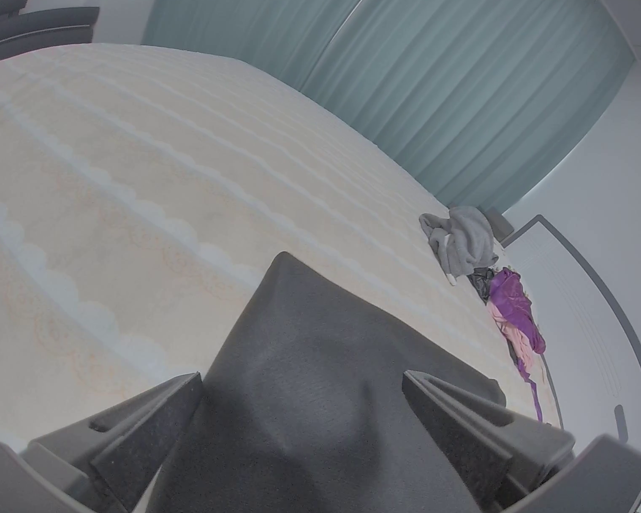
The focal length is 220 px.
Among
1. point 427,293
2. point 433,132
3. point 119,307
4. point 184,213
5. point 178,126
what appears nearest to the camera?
point 119,307

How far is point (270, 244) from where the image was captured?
173 millimetres

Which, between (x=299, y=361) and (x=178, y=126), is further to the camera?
(x=178, y=126)

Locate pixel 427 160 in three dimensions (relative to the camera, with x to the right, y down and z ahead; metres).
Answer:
(0.738, -0.664, 1.380)

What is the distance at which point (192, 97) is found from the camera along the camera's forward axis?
0.276 meters

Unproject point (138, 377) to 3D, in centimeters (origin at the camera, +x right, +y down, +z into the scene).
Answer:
(-8.2, 5.4, 7.0)

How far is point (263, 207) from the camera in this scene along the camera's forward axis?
19.7 centimetres

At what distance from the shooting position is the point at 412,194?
0.714m

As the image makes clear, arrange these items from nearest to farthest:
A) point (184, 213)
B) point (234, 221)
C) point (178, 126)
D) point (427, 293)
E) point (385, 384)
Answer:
point (385, 384) < point (184, 213) < point (234, 221) < point (178, 126) < point (427, 293)

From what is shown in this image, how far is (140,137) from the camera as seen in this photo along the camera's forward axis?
0.528ft

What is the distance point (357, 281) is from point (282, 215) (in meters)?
0.096

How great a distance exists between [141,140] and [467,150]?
1.722 m

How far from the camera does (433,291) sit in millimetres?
307

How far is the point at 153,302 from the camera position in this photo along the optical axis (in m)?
0.095

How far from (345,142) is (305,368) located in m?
0.671

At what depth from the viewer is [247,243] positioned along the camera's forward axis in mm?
160

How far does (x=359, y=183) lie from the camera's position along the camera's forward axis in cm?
41.6

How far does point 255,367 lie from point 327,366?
0.119ft

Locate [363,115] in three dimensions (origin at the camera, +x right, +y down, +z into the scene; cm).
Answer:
(29.2, -91.9, 129.5)

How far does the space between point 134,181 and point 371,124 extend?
1.520 m

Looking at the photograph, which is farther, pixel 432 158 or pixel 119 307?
pixel 432 158

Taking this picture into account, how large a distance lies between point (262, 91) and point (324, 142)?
0.918 ft

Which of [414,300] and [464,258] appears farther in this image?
[464,258]
